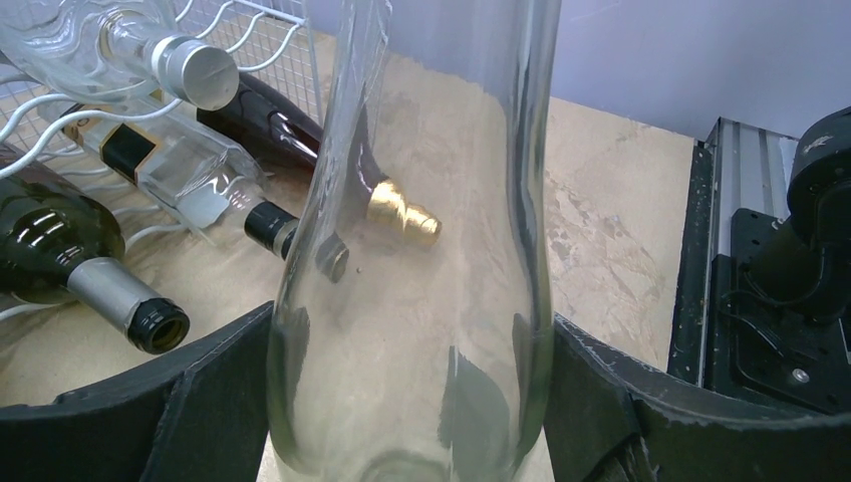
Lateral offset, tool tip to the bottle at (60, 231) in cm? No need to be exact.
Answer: left: 22
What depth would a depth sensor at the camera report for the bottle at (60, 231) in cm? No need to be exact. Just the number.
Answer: 26
